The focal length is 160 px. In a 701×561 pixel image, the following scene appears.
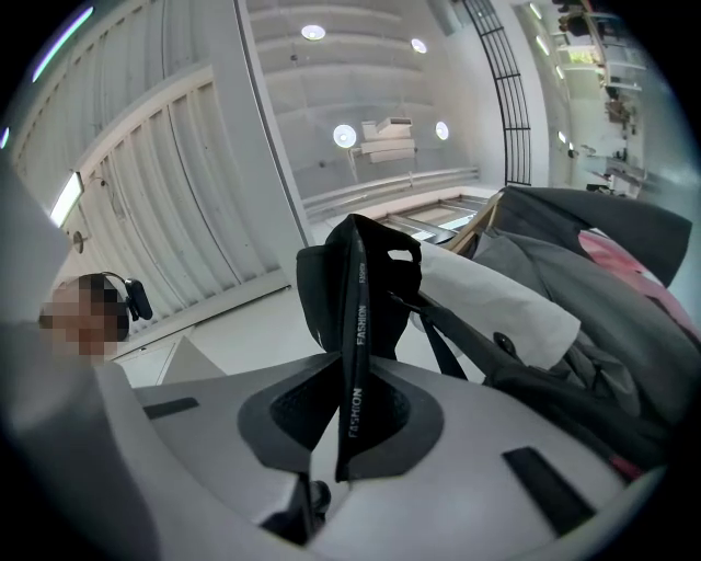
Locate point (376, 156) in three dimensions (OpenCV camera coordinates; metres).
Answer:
(0.686, -2.986, 3.557)

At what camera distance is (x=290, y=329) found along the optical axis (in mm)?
1005

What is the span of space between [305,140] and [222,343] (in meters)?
4.25

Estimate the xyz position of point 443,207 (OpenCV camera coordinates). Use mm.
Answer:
(2450, -1788, 3784)

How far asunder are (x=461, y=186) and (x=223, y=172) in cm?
546.4

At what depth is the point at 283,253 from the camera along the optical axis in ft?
4.05

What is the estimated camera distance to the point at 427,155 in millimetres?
3789

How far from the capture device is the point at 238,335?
3.416 feet

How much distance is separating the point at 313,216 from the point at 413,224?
2.02 m

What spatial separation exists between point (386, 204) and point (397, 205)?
0.30 m

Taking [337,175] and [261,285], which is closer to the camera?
[261,285]

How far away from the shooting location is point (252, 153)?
0.84 meters

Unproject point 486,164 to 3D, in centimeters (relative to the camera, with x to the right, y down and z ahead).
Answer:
(395.3, -319.3, 337.1)

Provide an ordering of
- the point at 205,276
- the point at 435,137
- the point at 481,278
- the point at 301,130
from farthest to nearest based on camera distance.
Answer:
the point at 435,137 > the point at 301,130 > the point at 205,276 > the point at 481,278

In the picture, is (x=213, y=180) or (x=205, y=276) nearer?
(x=213, y=180)

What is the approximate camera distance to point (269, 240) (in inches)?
45.44

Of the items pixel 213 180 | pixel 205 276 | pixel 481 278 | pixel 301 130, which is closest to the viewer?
pixel 481 278

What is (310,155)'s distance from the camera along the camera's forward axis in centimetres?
336.6

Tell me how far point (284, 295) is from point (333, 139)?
12.688ft

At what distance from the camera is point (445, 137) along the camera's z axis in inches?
136.94

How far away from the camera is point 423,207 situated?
387.9 cm

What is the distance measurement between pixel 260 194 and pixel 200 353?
99.4 centimetres

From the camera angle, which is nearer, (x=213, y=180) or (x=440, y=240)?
(x=213, y=180)
